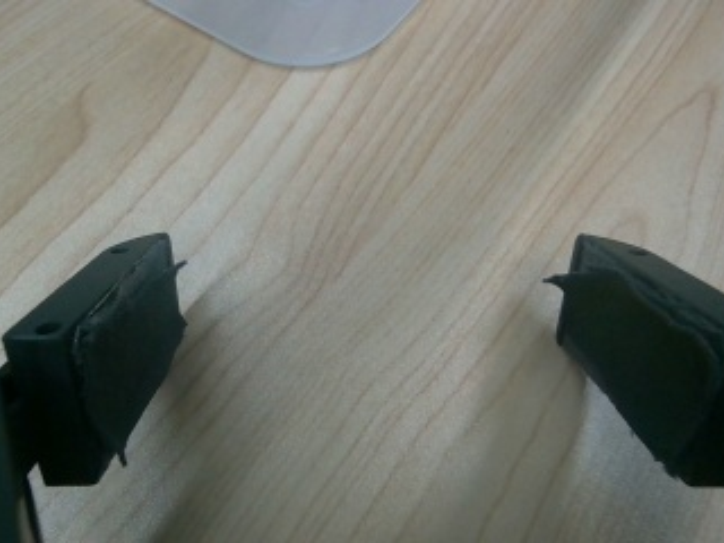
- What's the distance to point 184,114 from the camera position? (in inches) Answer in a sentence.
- I'd estimate 4.8 inches.
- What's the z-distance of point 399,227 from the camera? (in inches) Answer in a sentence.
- It's roughly 4.4 inches from the lens.
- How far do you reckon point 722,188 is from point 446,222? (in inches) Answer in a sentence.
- I get 2.7 inches.
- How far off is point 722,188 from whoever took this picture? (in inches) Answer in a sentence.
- Point 722,188 sits about 4.8 inches away.
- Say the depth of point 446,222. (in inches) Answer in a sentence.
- Its depth is about 4.5 inches.
